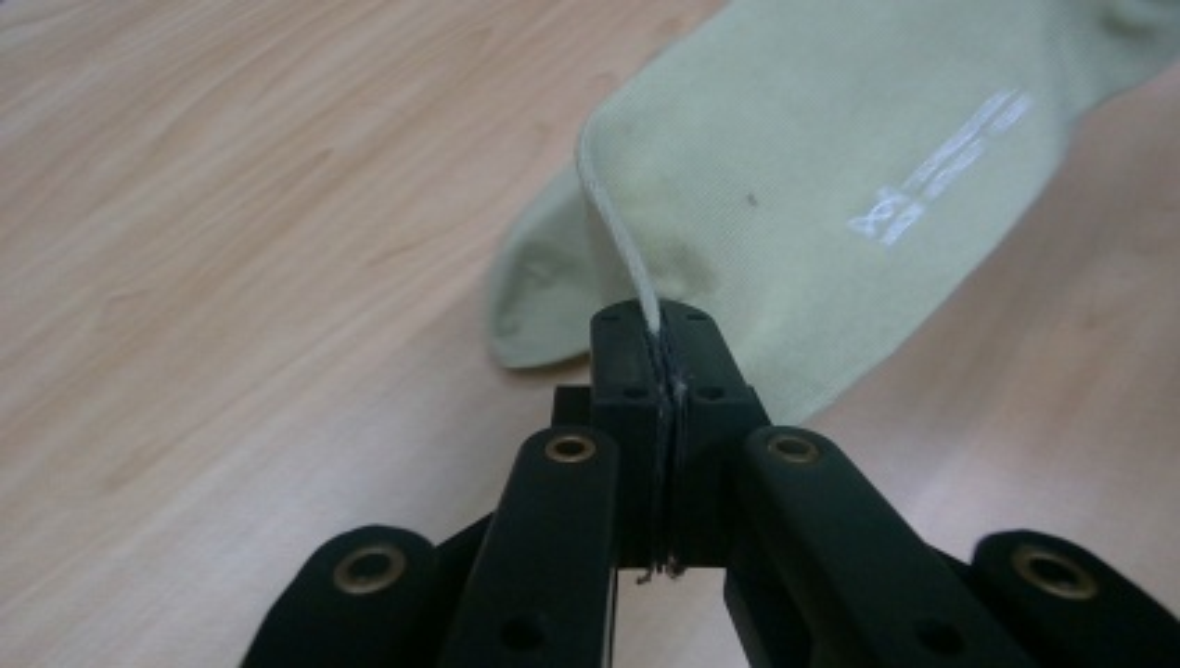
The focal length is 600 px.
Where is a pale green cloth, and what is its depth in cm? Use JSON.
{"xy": [822, 157], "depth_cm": 10.7}
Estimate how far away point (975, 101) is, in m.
0.107
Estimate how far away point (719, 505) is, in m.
0.077
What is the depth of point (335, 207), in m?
0.250
